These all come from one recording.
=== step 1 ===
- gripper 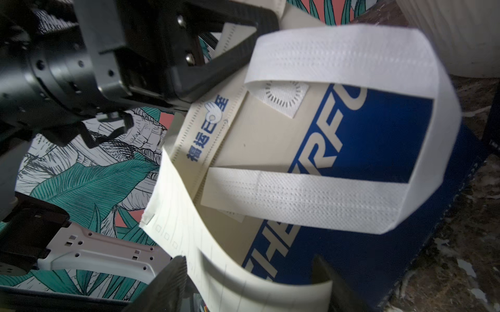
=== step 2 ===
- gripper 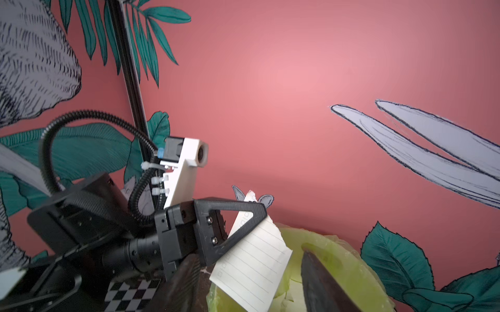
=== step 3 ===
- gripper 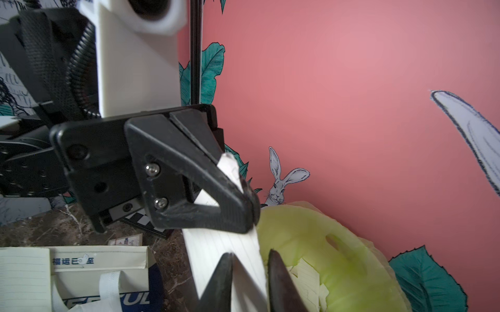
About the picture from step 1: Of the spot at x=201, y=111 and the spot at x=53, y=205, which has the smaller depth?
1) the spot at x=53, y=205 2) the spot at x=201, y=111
2

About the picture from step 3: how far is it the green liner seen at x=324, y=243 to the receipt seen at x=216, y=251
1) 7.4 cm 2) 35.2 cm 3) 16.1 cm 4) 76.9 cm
2

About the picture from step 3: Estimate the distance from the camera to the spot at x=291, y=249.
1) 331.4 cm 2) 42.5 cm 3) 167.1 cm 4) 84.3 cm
2

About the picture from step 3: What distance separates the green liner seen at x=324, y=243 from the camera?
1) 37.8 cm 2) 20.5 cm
1

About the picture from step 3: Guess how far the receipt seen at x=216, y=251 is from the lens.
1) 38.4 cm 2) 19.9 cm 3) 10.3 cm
3

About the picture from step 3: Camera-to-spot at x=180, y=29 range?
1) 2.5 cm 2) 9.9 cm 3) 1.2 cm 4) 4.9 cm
2

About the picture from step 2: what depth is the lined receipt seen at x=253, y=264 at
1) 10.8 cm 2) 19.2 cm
2

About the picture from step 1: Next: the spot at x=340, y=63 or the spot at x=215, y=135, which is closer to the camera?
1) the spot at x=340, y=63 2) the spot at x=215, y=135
1

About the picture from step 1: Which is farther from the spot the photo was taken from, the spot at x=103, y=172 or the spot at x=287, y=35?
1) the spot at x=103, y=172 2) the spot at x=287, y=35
1

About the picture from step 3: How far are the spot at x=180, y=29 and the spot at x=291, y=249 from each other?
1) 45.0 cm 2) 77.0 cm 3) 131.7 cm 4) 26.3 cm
1

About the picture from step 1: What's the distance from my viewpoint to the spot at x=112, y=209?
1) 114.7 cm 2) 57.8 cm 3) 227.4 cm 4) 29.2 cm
2

